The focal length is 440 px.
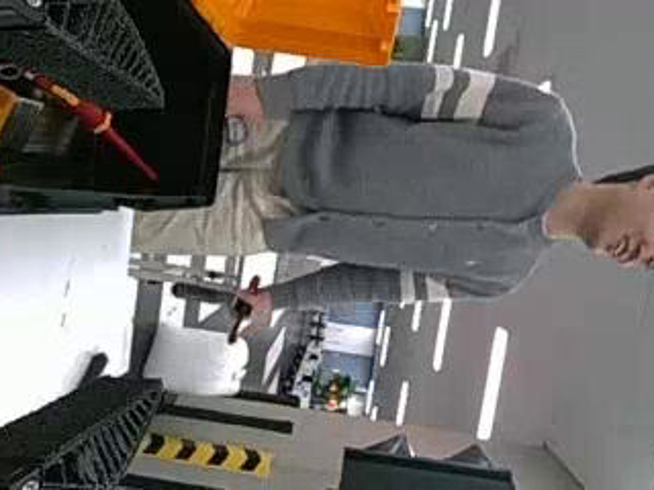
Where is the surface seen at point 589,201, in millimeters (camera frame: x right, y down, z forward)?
(534, -90, 889)

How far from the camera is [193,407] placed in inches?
101.16

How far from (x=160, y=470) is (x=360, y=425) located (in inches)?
49.73

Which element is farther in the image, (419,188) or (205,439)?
(205,439)

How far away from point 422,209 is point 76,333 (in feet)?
2.149

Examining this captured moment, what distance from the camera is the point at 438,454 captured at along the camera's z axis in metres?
2.879

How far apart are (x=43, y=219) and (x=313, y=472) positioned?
254.2 centimetres

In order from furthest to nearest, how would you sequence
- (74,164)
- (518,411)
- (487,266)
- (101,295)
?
(518,411) > (487,266) > (101,295) > (74,164)

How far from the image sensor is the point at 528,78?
4.792 meters

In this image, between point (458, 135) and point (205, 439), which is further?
point (205, 439)

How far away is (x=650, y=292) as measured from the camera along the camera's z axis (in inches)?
92.91

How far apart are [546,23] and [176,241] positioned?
16.189 feet

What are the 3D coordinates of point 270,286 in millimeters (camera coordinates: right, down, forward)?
(-140, 105, 1113)

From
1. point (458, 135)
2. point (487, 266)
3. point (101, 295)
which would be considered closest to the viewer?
point (101, 295)

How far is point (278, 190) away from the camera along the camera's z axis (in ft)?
3.178

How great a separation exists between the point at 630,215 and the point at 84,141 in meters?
0.936

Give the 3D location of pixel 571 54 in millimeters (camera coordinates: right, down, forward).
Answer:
(2154, -1689, 3845)

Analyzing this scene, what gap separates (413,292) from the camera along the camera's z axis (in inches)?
41.76

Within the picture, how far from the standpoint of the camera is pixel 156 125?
0.510 meters

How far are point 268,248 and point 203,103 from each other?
0.534 m

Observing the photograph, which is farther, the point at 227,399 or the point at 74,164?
the point at 227,399

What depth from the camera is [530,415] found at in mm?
3529

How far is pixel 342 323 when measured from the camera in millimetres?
13200
